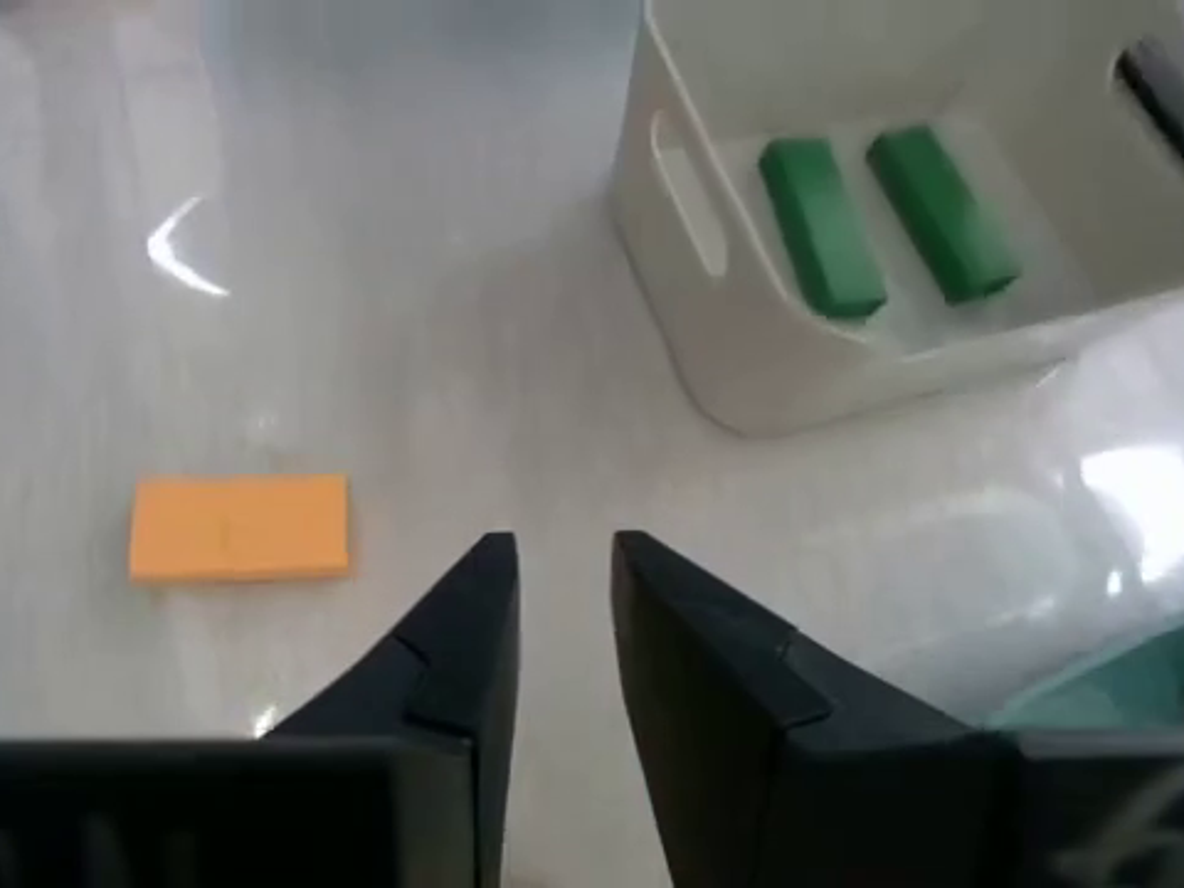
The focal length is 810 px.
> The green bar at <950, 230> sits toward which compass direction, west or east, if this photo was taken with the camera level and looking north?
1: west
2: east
2
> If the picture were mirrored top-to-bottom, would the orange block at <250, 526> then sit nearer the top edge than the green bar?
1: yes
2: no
1
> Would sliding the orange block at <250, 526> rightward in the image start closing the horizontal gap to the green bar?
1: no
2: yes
2
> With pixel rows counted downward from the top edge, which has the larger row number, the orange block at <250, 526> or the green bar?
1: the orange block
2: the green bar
1
